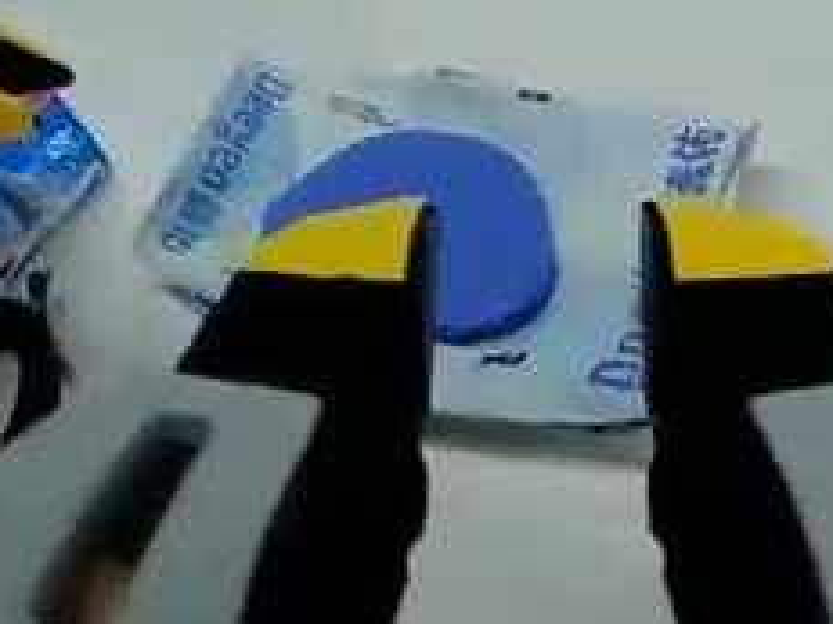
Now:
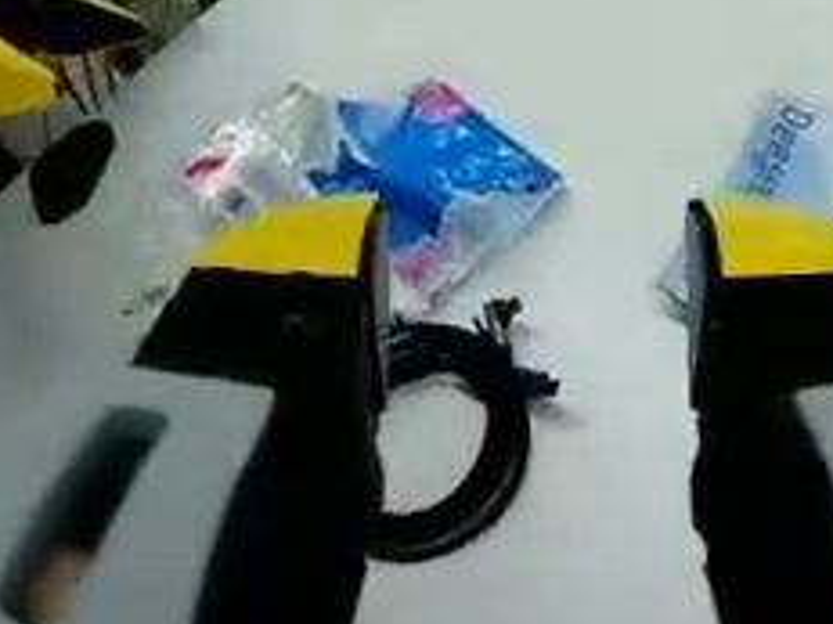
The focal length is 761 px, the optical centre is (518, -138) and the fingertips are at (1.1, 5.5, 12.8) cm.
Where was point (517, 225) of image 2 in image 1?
[65, 204]
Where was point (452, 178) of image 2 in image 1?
[29, 164]
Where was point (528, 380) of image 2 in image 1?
[56, 352]
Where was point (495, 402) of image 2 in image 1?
[31, 373]
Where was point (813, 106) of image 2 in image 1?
[289, 73]
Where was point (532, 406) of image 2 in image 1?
[63, 377]
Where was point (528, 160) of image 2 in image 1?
[85, 142]
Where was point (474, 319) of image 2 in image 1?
[18, 291]
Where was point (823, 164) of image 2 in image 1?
[298, 135]
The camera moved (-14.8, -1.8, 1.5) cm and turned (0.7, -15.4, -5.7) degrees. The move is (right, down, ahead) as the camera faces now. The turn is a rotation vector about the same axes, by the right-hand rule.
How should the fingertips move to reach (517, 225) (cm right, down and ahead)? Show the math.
Same point in image 1: (65, 204)
Lens distortion: too large to triangulate
Depth by eye ~ 32.1 cm
Right of the camera ~ 0.0 cm
Down from the camera ~ 16.7 cm
From the fingertips = (right, down, depth) - fingertips = (0.0, 16.7, 32.1) - (1.1, 5.5, 12.8) = (-1.1, 11.2, 19.3) cm
Between the fingers? no
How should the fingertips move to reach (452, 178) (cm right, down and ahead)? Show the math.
Same point in image 1: (29, 164)
Lens distortion: too large to triangulate
Depth by eye ~ 36.4 cm
Right of the camera ~ -3.4 cm
Down from the camera ~ 16.2 cm
From the fingertips = (right, down, depth) - fingertips = (-3.4, 16.2, 36.4) - (1.1, 5.5, 12.8) = (-4.5, 10.7, 23.6) cm
Between the fingers? no
